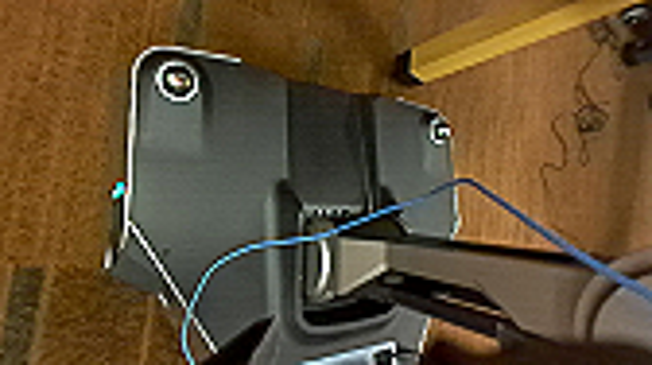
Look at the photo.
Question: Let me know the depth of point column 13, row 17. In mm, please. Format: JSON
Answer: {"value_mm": 629}

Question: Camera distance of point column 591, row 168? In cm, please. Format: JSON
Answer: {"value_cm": 184.6}

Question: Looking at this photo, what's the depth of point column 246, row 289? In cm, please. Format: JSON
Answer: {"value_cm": 50.7}

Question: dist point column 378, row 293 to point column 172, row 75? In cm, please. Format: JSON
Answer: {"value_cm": 39.9}

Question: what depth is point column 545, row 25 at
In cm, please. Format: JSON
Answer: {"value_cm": 77.2}

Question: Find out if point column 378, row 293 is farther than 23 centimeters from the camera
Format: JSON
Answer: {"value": true}

